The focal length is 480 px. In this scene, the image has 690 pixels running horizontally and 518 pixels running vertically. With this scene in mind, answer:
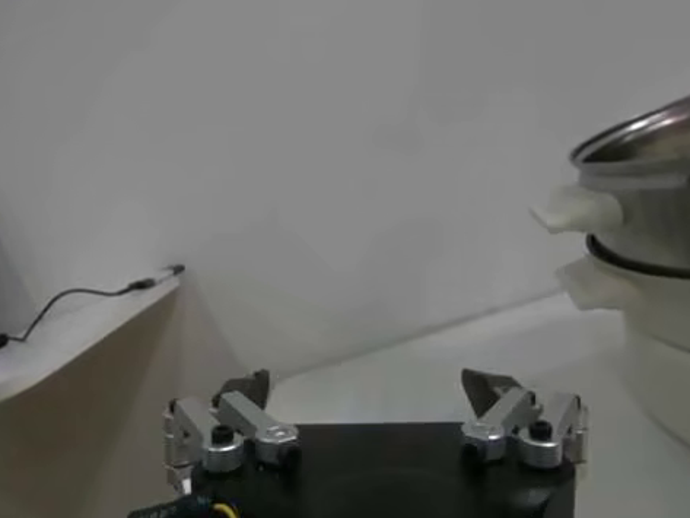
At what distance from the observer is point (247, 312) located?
73.8 centimetres

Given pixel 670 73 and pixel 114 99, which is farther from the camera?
pixel 114 99

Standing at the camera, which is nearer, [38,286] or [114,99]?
[114,99]

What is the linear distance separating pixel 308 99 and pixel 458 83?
0.657 ft

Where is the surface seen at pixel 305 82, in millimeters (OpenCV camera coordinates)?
(-53, -238, 648)

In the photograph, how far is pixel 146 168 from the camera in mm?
701

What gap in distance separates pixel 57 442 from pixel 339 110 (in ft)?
2.44

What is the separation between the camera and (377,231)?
0.69 meters

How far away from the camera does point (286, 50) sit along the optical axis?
2.104 feet

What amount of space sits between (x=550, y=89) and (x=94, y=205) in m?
0.67

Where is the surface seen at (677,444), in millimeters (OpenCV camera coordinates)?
(246, 137, 351)

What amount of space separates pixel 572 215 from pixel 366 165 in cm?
37.8

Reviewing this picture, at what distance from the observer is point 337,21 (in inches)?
24.66

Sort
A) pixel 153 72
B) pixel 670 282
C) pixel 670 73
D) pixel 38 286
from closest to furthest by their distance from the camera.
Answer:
1. pixel 670 282
2. pixel 670 73
3. pixel 153 72
4. pixel 38 286

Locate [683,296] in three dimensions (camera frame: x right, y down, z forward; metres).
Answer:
(0.202, 0.023, 0.285)

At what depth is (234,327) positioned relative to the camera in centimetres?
74.6

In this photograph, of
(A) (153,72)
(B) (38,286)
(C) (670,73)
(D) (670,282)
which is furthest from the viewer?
(B) (38,286)

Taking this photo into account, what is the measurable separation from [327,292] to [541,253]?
0.31 m

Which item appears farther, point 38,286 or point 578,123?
point 38,286

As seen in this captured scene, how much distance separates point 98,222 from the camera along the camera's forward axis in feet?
2.40

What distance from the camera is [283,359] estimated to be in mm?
750

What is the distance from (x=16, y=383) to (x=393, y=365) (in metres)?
0.42

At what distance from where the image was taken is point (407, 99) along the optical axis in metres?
0.64
